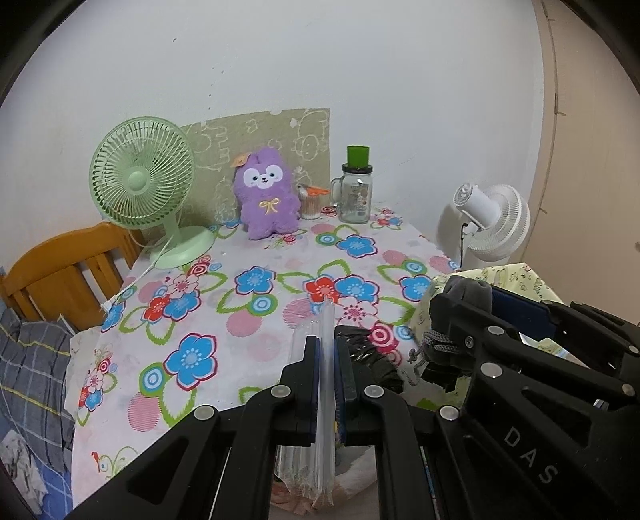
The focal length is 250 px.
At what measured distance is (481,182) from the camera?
78.9 cm

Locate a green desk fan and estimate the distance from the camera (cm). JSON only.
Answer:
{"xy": [141, 180], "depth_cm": 30.5}

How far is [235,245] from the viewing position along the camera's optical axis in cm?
52.7

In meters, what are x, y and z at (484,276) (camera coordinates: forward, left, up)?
(0.273, -0.211, 0.005)

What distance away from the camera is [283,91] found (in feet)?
1.548

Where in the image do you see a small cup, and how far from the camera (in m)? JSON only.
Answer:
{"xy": [311, 203], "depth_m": 0.592}

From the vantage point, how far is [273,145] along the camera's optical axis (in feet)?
1.819

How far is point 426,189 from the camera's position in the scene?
754 mm

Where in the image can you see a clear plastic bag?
[326, 321]

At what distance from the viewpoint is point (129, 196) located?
31.1 cm

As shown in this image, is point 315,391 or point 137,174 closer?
point 315,391

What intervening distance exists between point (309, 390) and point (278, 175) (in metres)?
0.535

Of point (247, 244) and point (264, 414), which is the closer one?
point (264, 414)

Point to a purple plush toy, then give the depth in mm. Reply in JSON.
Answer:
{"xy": [267, 197], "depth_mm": 511}

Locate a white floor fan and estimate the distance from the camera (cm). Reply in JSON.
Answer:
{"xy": [492, 220], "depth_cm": 65.4}

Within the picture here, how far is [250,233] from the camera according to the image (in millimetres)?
534

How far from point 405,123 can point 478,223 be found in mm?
400

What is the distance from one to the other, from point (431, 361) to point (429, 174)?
2.552 feet

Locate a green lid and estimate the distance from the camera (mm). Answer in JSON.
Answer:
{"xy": [358, 157], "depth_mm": 502}

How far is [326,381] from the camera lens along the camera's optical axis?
106mm

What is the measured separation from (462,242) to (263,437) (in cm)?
84.8

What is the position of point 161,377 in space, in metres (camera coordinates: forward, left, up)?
(0.263, 0.220, -0.132)

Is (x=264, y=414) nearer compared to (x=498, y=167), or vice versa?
(x=264, y=414)
